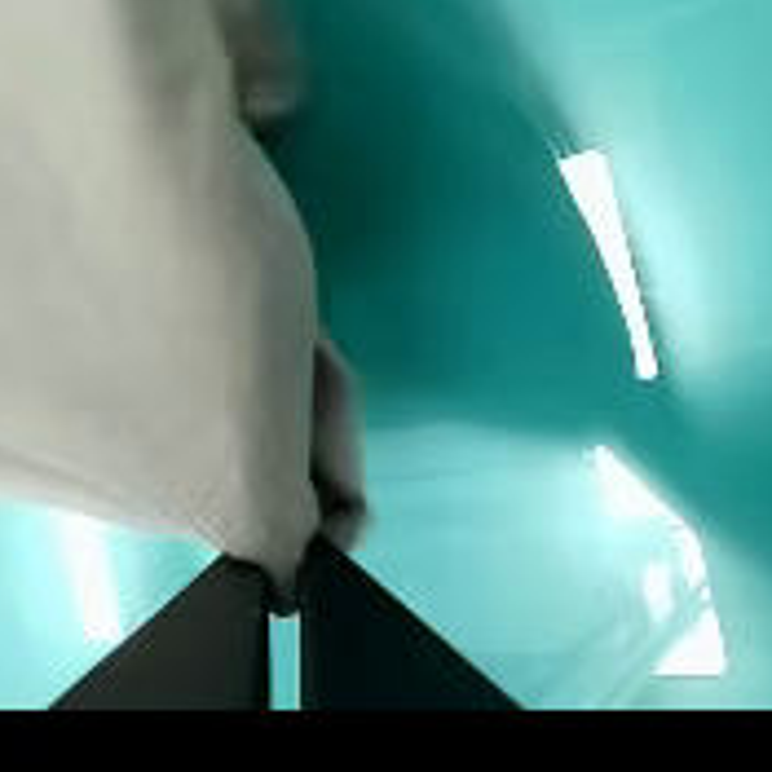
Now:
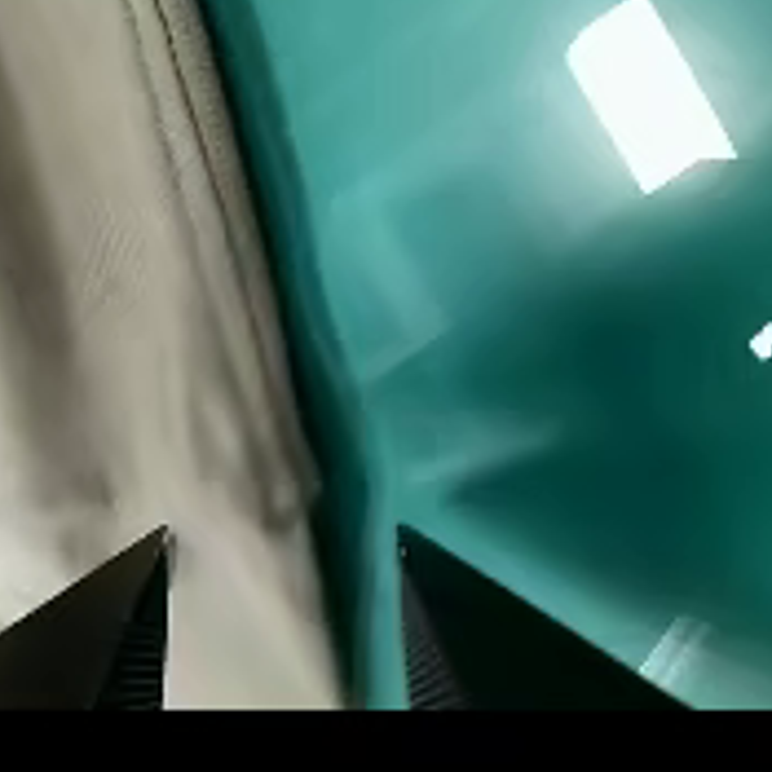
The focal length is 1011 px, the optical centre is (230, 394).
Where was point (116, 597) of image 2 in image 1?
on the gripper
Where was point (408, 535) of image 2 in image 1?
on the gripper
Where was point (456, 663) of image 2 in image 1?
on the gripper
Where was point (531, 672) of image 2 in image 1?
on the gripper
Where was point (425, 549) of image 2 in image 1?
on the gripper
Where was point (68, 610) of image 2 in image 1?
on the gripper
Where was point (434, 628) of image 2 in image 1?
on the gripper
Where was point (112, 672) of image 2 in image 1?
on the gripper
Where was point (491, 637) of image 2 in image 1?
on the gripper
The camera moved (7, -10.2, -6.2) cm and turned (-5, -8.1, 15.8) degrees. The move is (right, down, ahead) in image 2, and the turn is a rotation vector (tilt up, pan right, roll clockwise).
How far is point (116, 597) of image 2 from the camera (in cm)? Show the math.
Same point in image 1: it moves with the camera, so can't triangulate
Depth ≈ 13.4 cm
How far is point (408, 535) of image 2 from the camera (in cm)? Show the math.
Same point in image 1: it moves with the camera, so can't triangulate
Depth ≈ 16.0 cm
